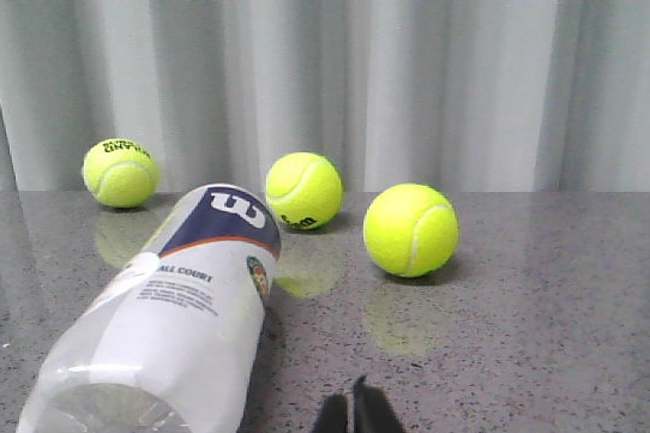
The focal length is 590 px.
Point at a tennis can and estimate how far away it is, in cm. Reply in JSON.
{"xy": [162, 347], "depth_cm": 20.3}
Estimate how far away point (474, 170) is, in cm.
65.6
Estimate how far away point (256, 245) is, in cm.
31.7
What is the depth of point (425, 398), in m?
0.286
